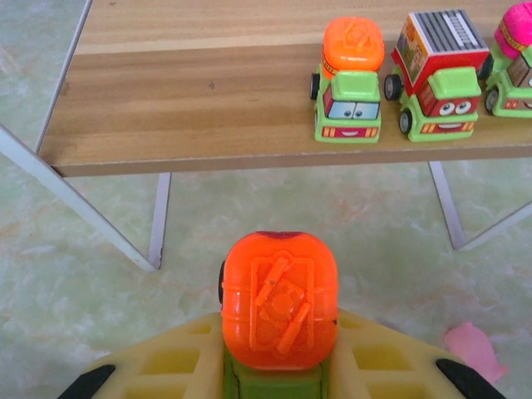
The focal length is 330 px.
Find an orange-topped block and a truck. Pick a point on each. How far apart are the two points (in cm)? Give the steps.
Orange-topped block: pixel (279, 309), depth ~ 6.2 cm
Truck: pixel (440, 51), depth ~ 13.1 cm
Difference in the image plane ~ 10.6 cm
Depth difference = 13.1 - 6.2 = 6.9 cm
Distance = sqrt(difference in the image plane**2 + depth difference**2) = sqrt(10.6**2 + 6.9**2) = 12.6 cm
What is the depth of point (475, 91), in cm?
13.3
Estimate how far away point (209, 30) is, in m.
0.20
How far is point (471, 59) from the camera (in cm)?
13.3
